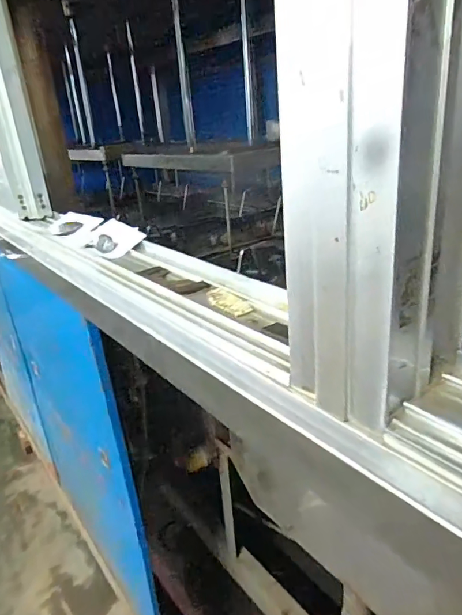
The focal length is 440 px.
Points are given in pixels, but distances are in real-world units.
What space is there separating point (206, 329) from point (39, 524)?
177.6 cm

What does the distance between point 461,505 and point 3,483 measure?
2.303 meters

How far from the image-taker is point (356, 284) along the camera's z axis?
0.248 metres

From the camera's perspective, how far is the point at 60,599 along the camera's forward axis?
4.862 feet

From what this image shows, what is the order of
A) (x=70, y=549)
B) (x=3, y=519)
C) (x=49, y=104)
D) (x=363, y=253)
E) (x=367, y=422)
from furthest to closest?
1. (x=3, y=519)
2. (x=70, y=549)
3. (x=49, y=104)
4. (x=367, y=422)
5. (x=363, y=253)

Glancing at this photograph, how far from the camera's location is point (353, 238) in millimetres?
239

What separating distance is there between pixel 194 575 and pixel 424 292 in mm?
1396

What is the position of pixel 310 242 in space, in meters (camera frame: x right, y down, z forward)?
(0.048, -0.039, 0.264)

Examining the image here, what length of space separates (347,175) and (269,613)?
4.388ft

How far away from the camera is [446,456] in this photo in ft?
0.807

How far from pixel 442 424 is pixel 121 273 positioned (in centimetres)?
41.6

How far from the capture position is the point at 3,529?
1.831 meters

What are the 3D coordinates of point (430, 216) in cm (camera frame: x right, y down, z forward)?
(11.0, -5.0, 24.2)

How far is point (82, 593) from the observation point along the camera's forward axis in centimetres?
152.4

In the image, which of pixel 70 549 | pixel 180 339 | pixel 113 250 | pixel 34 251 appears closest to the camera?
pixel 180 339

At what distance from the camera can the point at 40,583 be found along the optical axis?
159.3cm

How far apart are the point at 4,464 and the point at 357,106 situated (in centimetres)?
243.6

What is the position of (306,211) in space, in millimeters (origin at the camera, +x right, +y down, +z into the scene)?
(44, -57, 259)

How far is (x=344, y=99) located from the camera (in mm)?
215

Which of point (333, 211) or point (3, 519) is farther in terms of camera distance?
point (3, 519)

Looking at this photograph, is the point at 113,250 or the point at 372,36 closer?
the point at 372,36

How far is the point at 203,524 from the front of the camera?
1.407 metres

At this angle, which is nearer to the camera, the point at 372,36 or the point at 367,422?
the point at 372,36
